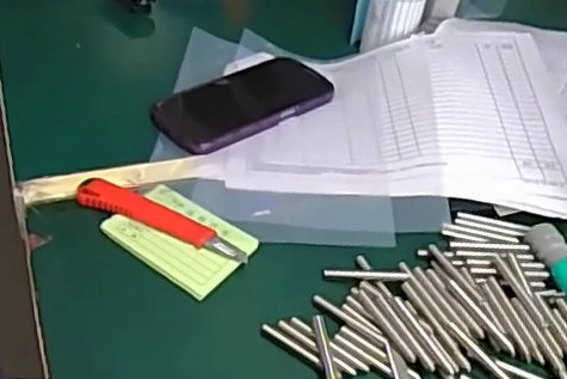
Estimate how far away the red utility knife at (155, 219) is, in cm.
52.1
